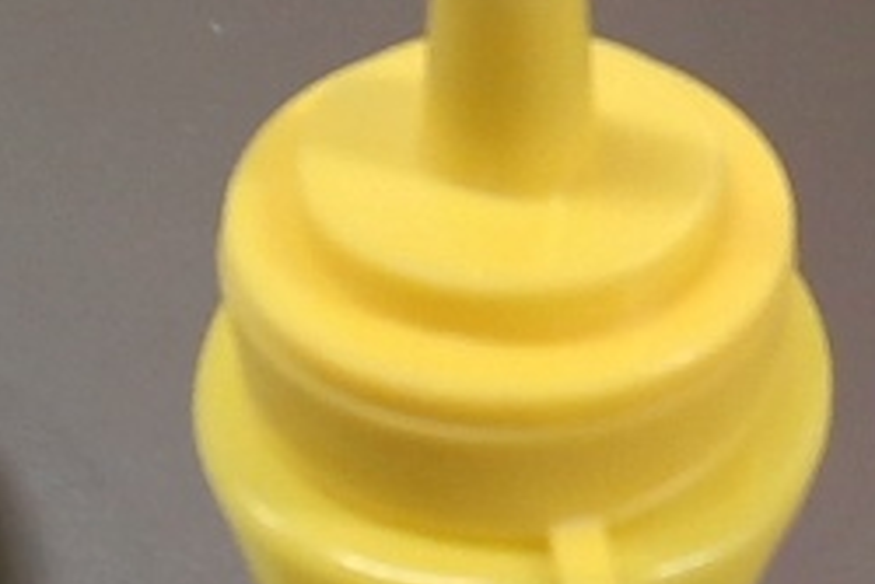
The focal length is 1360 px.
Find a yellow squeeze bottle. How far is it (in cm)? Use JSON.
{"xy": [516, 382], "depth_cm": 8.8}
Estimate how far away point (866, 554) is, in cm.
30.4
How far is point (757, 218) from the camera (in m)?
0.097
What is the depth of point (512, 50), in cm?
8.9
